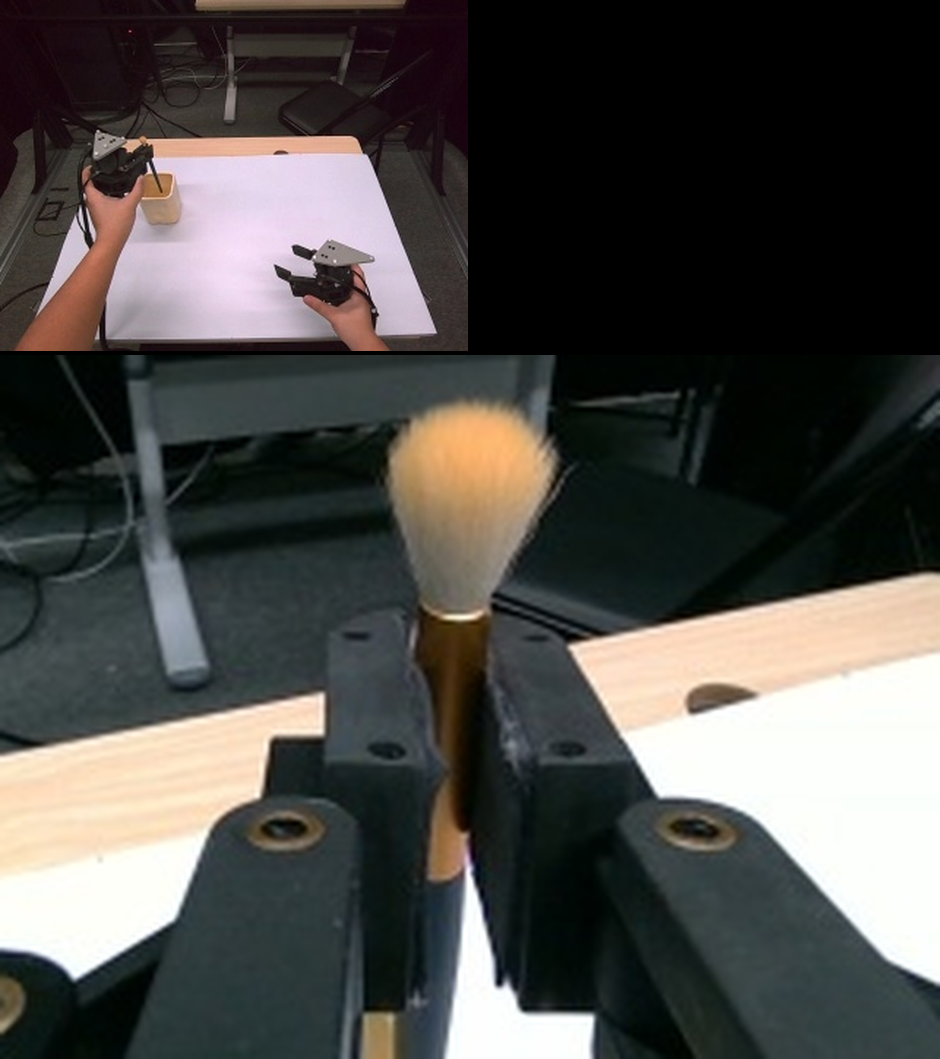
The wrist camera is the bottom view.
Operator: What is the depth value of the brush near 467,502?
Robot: About 9.1 cm
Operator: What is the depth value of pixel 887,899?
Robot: About 41.3 cm
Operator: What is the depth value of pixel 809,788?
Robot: About 46.2 cm
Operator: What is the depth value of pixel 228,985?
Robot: About 5.8 cm
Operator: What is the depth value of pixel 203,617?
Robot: About 168.7 cm
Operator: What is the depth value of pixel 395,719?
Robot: About 8.9 cm
